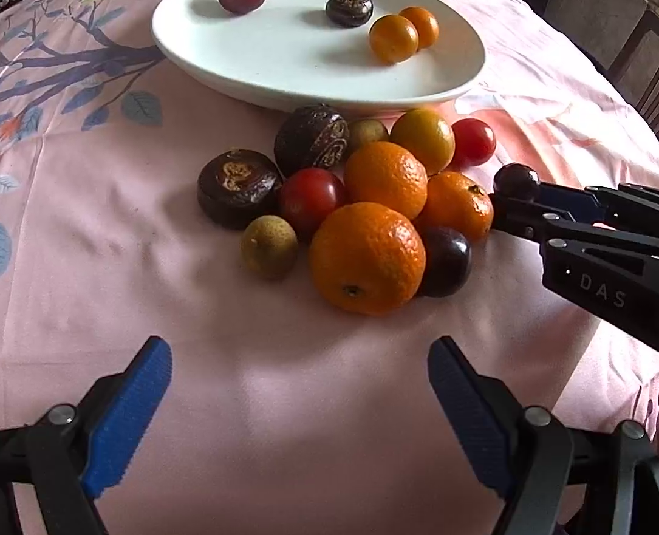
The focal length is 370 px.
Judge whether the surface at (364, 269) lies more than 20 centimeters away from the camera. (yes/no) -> no
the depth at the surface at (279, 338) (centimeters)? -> 14.8 centimeters
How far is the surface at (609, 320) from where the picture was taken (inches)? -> 3.9 inches
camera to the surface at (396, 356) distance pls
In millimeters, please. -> 151 millimeters
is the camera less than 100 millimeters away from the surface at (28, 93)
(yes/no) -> no
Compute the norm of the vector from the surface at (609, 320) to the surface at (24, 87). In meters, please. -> 0.394 meters
